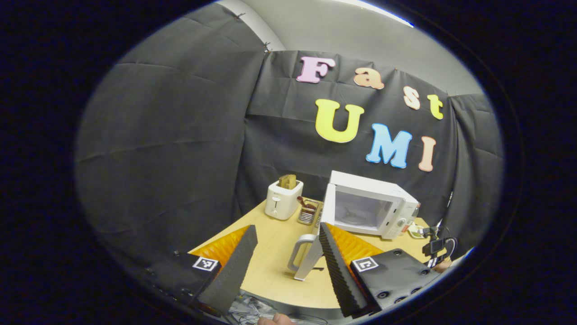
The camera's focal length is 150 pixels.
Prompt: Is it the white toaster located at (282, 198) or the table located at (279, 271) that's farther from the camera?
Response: white toaster

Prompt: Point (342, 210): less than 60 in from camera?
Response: Yes.

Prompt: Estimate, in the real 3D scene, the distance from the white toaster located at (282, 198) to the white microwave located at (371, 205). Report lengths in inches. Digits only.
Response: 17.9

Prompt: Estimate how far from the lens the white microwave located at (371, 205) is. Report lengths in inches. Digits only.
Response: 24.3

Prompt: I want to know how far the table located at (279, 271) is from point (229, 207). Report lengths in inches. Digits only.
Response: 29.7

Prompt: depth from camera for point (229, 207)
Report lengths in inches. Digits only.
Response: 37.7

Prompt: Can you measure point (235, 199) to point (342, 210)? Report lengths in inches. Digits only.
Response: 31.4

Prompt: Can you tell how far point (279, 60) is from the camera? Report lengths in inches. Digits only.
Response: 38.0

